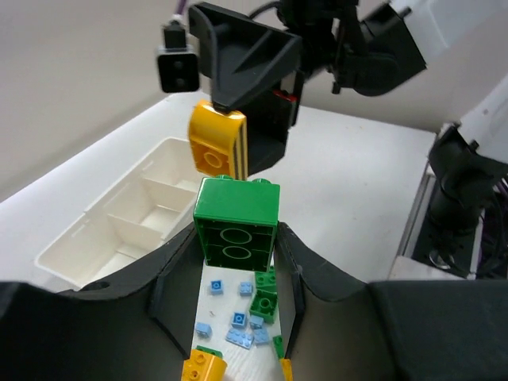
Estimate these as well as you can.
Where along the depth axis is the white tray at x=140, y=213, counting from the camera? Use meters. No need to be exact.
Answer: around 0.52 meters
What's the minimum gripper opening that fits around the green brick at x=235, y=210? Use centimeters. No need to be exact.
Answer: around 3 centimeters
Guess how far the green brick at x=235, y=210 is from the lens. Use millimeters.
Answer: around 122 millimeters
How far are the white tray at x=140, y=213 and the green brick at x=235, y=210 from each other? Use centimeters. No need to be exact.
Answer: around 44 centimeters
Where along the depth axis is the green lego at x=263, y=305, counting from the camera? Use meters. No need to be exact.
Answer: around 0.39 meters
